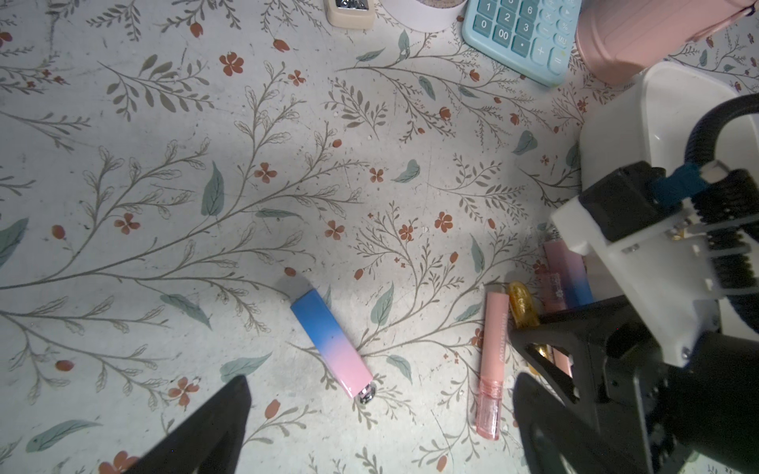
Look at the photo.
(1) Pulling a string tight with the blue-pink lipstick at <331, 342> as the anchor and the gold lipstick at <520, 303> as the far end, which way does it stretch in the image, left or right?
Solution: right
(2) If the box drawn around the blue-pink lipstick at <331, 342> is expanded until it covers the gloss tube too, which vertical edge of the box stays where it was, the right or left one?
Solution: left
